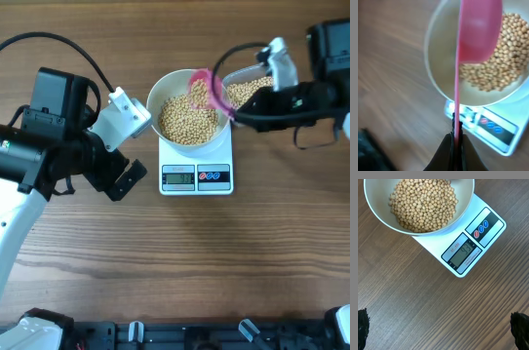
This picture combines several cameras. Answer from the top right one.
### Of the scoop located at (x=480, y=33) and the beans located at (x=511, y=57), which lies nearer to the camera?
scoop

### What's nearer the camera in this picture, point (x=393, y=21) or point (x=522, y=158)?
point (x=522, y=158)

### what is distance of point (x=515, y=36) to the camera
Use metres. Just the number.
0.205

